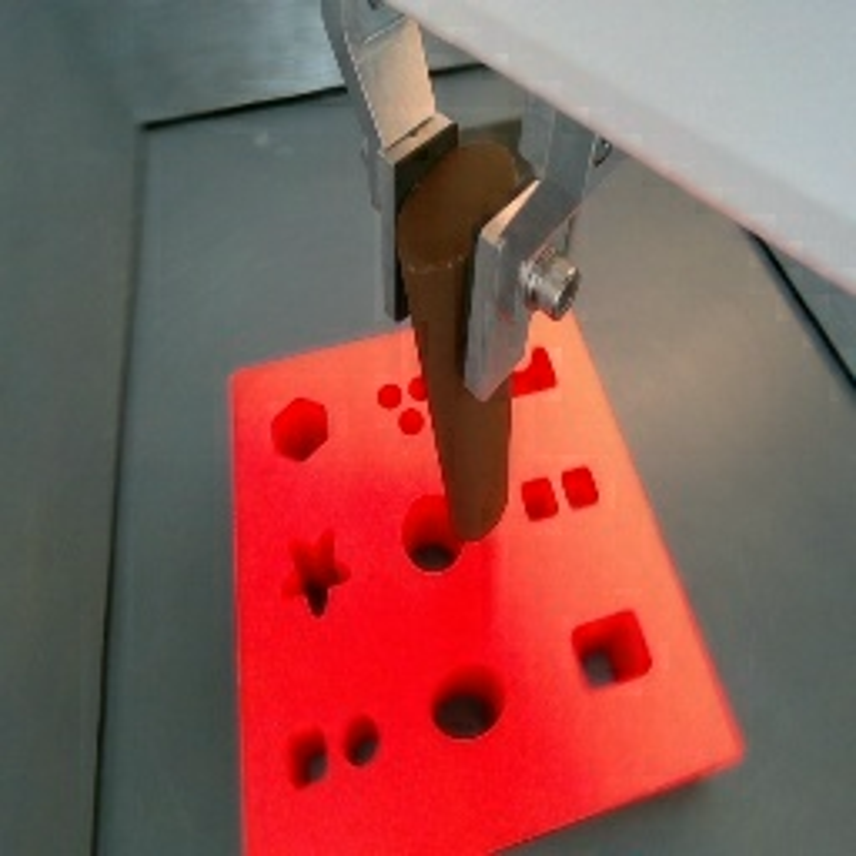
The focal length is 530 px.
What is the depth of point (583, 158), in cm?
9.5
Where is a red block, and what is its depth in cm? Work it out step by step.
Pixel: (409, 687)
Edge pixels: (237, 607), (674, 575)
Size in the image = sqrt((674 - 237)^2 + (607 - 575)^2) = 438 px
Actual size: about 23.1 cm
Distance from the camera = focal length * actual size / size in the image = 530 * 23.1 / 438 = 28.0 cm
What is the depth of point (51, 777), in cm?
26.3
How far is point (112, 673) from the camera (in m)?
0.306
